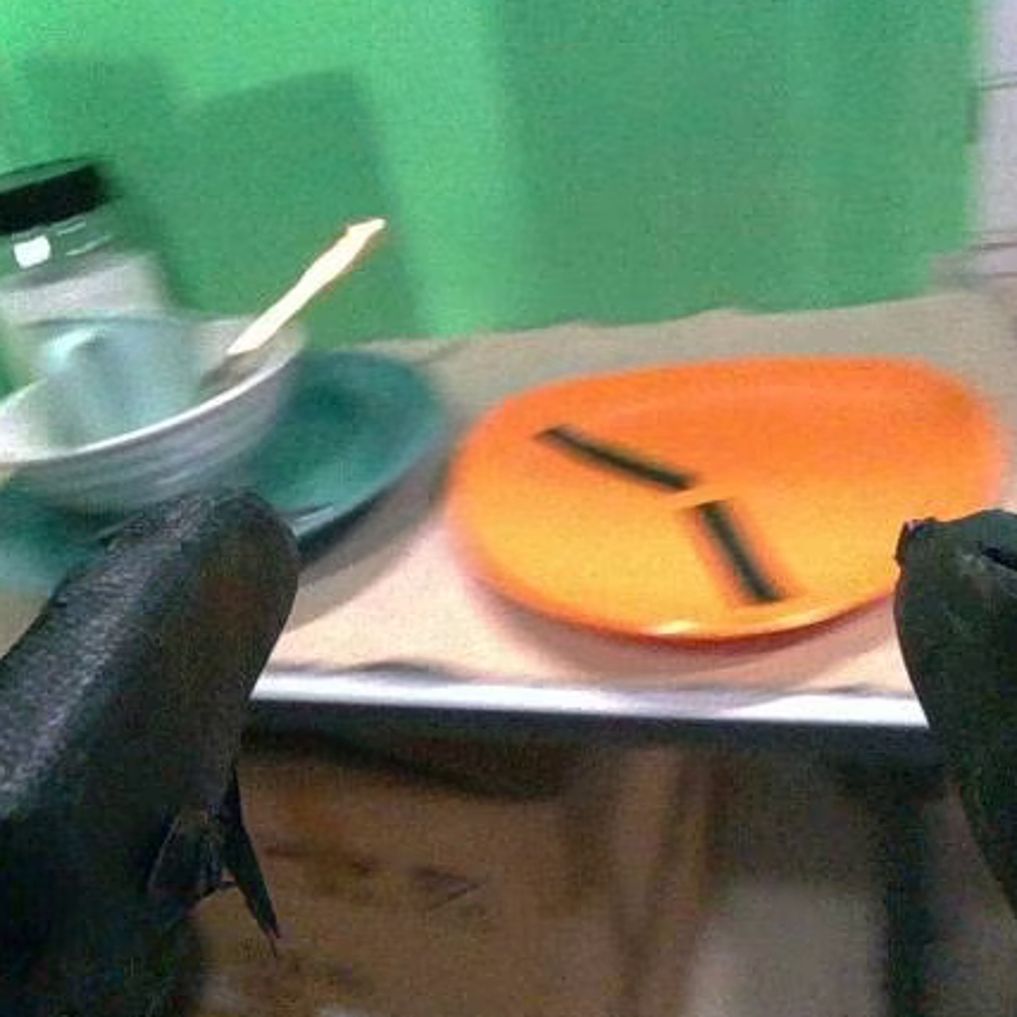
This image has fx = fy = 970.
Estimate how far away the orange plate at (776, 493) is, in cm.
37.6
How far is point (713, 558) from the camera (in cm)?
35.9
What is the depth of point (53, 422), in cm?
40.1
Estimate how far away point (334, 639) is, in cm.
36.5
